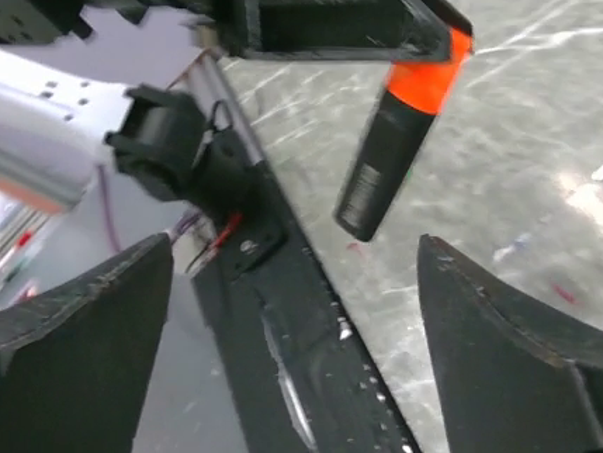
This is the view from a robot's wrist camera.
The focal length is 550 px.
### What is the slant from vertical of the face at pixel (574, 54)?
90°

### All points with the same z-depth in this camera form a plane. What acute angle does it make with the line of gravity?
43°

